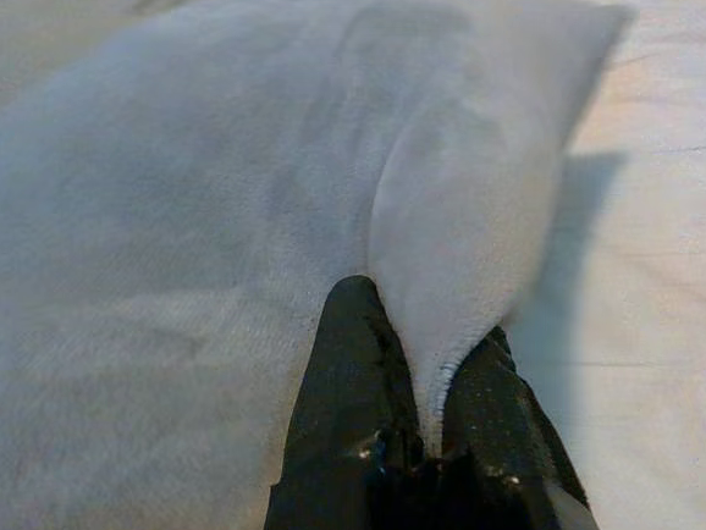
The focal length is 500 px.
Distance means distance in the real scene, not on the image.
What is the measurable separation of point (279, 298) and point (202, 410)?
27 millimetres

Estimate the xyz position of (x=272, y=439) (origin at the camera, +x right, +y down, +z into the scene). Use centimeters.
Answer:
(-1.3, 2.7, 7.7)

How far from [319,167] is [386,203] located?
0.024m

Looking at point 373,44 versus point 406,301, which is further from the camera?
point 373,44

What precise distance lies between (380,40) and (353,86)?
0.72 inches

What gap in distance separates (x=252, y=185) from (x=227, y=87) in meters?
0.030

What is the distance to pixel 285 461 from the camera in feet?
0.201

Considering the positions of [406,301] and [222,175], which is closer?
[406,301]

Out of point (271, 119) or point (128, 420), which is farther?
point (271, 119)

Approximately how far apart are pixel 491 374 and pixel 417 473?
1.6 centimetres

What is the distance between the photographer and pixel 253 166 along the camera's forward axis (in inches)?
4.56

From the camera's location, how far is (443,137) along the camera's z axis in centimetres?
10.4

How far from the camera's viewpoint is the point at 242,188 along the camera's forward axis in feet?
0.370

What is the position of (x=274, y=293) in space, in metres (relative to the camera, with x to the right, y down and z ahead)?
(-0.016, 0.006, 0.100)

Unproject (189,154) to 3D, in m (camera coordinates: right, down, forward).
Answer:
(-0.038, -0.026, 0.115)

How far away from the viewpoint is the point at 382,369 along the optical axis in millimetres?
64

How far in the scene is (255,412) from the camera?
81 millimetres

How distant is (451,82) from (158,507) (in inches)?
4.27

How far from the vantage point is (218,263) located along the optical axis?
0.104 metres

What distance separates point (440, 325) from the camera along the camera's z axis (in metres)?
0.070

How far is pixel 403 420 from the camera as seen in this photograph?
6.1cm
